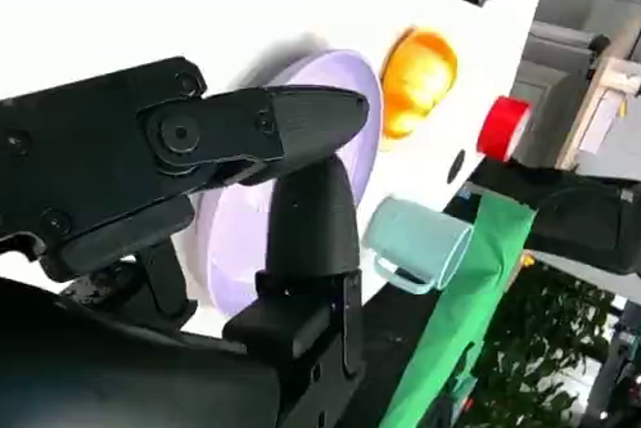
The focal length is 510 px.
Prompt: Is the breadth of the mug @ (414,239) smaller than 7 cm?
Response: Nope

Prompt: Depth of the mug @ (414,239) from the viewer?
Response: About 0.530 m

